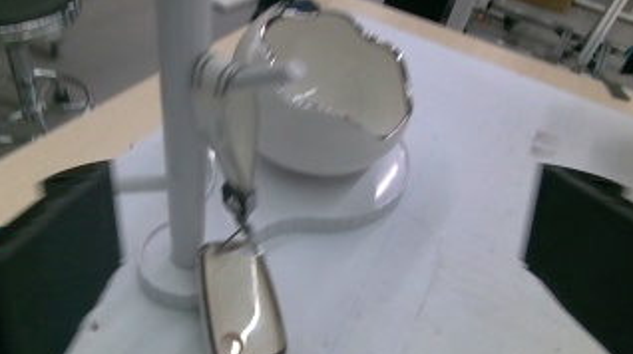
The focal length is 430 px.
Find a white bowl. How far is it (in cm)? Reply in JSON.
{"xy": [321, 112], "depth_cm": 25.4}
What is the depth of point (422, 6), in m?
2.022
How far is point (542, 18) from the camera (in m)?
2.282
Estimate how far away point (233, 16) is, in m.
2.029
